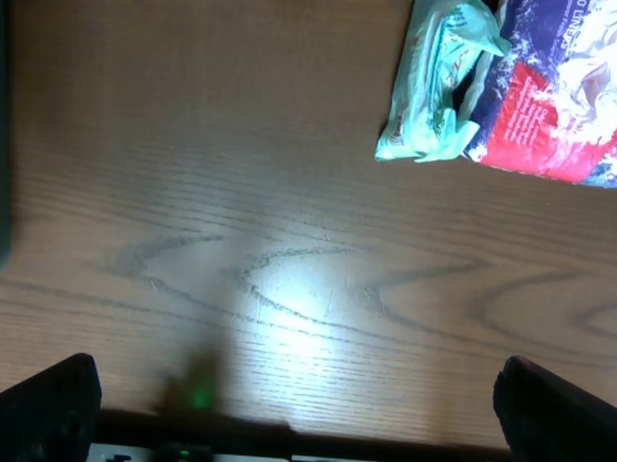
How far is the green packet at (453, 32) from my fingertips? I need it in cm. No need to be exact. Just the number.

24

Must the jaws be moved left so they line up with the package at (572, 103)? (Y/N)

N

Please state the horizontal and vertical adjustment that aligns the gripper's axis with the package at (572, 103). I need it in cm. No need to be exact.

right by 17, up by 3

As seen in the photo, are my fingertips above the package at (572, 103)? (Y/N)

N

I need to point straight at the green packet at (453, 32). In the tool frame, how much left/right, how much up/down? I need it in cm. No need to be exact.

right by 9, up by 7

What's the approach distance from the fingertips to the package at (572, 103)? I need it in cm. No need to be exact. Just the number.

19

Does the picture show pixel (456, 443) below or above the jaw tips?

below

